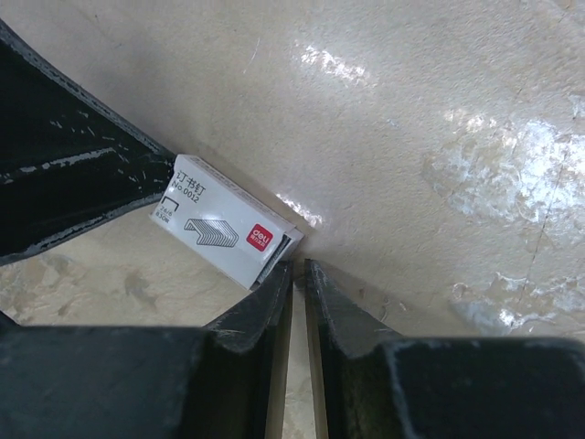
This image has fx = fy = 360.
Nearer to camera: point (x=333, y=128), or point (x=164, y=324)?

It looks like point (x=333, y=128) is nearer.

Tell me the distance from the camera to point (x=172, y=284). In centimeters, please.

About 17.8cm.

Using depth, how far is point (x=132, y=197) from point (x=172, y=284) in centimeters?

Roughly 6.0cm in a straight line.

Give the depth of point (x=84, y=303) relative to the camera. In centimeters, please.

The camera is 20.1cm from point (x=84, y=303).

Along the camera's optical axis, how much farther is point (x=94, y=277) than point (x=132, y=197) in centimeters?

6.1cm behind.

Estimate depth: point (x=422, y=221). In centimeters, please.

It's 13.5cm away.

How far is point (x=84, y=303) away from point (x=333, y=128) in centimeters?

Roughly 16.8cm.

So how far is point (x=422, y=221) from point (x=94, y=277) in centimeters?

That's roughly 17.2cm.

